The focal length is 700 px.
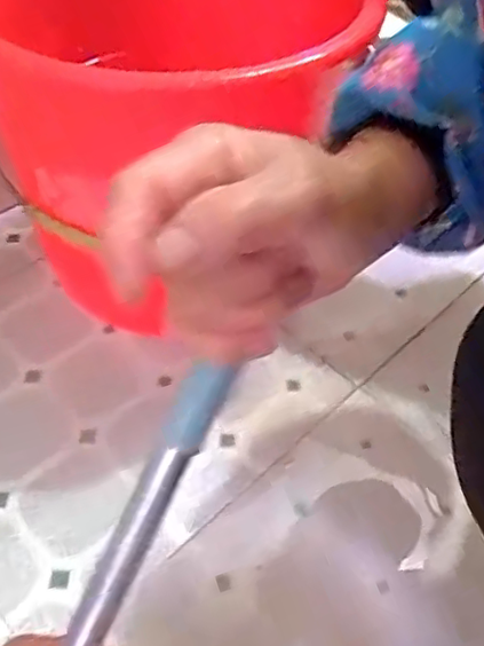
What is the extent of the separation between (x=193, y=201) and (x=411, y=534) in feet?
1.15

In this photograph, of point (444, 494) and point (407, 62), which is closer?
point (407, 62)

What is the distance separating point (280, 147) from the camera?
9.34 inches

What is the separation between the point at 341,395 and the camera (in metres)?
0.56

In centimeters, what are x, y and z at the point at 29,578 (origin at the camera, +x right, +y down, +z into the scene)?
(-13.5, 16.1, 45.9)

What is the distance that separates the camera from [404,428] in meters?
0.54

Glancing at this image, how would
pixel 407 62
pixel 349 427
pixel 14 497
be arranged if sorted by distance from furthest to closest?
1. pixel 349 427
2. pixel 14 497
3. pixel 407 62

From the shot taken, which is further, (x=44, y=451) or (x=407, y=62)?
(x=44, y=451)

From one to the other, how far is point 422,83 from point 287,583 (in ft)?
1.08

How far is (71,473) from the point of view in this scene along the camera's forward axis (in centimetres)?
50.4

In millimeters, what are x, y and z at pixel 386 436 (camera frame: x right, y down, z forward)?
(111, 87, 540)

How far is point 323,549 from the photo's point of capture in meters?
0.49

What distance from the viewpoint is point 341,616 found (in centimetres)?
45.3

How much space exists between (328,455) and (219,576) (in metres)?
0.12

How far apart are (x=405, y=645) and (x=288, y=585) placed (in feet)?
0.26

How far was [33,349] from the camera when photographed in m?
0.57

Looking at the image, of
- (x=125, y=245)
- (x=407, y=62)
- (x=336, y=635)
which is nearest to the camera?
(x=125, y=245)

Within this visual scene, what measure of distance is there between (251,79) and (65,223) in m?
0.18

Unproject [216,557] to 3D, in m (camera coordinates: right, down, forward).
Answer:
(-0.016, 0.154, 0.476)

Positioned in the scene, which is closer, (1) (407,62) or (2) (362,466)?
(1) (407,62)

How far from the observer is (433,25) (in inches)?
11.21

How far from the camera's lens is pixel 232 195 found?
0.22 meters

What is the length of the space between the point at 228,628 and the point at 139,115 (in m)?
0.31
